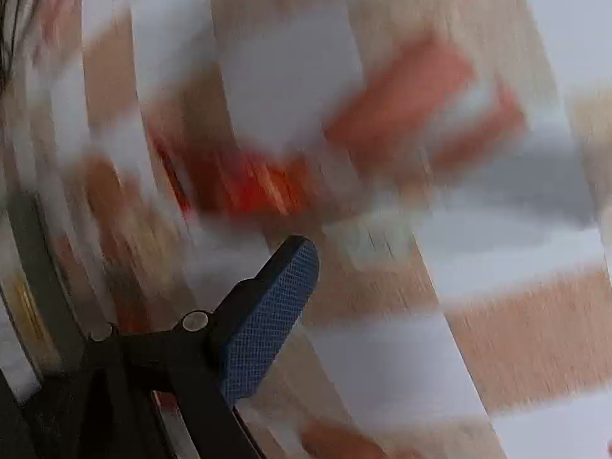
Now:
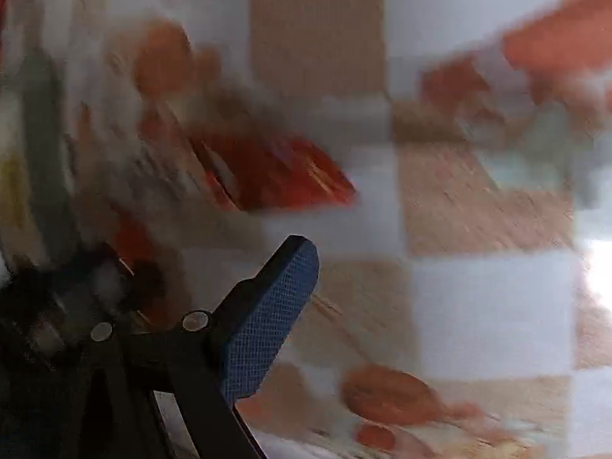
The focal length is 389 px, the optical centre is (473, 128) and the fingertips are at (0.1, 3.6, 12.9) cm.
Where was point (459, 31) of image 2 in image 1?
[287, 128]
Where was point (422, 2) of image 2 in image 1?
[257, 112]
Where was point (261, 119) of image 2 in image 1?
[174, 229]
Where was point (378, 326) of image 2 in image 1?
[308, 388]
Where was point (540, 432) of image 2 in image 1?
out of view
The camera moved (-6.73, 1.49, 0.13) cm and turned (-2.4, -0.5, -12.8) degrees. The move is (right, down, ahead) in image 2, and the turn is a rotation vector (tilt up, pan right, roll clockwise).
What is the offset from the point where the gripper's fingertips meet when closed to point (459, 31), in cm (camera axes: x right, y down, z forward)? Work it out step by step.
In image 1: (287, 128)
Lens distortion: too large to triangulate
Depth by eye ≈ 14.8 cm
Right of the camera = (x − centre x) × depth / focal length = (459 − 473) × 14.8 / 389 = -0.5 cm
Down from the camera = (y − centre y) × depth / focal length = (31 − 128) × 14.8 / 389 = -3.7 cm
Offset = (right, down, depth) − fingertips = (-0.5, -3.7, 14.8) − (0.1, 3.6, 12.9) = (-0.6, -7.3, 1.9) cm
Between the fingers? no
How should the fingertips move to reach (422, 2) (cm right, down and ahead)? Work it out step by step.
In image 1: (257, 112)
Lens distortion: too large to triangulate
Depth by eye ≈ 14.8 cm
Right of the camera ≈ -2.0 cm
Down from the camera ≈ -5.0 cm
Offset = (right, down, depth) − fingertips = (-2.0, -5.0, 14.8) − (0.1, 3.6, 12.9) = (-2.1, -8.6, 1.9) cm
Between the fingers? no
